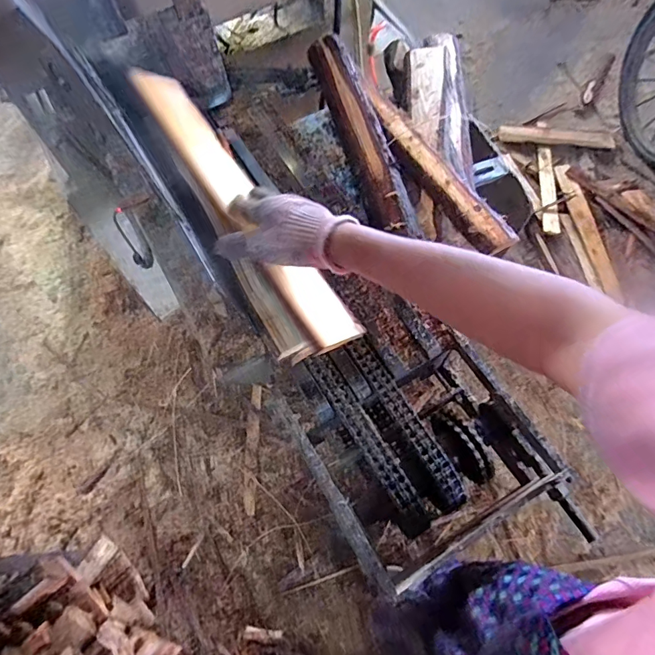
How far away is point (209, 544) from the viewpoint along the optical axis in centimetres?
129.8

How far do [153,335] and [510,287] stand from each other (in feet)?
4.59

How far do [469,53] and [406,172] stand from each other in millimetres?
1946

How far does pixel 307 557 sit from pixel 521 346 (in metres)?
1.13

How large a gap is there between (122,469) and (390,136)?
1231 mm

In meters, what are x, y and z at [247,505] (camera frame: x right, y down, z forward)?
(-0.239, 0.534, 1.331)

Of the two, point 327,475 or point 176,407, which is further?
point 176,407

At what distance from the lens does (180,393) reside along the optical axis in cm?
147.2

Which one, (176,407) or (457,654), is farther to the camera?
(176,407)

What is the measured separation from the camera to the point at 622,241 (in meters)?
1.67

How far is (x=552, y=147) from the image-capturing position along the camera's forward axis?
1.89 meters

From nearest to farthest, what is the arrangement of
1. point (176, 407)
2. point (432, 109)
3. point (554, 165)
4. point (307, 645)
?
point (432, 109) → point (307, 645) → point (176, 407) → point (554, 165)

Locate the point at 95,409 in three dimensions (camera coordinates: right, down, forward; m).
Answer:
(-0.761, 0.269, 1.459)

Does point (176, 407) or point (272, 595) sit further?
point (176, 407)

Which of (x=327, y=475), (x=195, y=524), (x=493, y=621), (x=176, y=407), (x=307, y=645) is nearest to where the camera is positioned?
(x=493, y=621)

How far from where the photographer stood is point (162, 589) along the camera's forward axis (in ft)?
4.09

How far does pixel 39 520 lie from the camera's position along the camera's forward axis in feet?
4.33

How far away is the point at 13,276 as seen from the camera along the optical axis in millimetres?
1688

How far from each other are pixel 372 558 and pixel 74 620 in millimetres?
700

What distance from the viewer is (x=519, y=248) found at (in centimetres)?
160.6

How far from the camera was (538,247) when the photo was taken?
167.2 centimetres

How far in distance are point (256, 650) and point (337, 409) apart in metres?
0.97

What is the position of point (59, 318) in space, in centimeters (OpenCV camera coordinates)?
(-96.3, -3.2, 159.7)
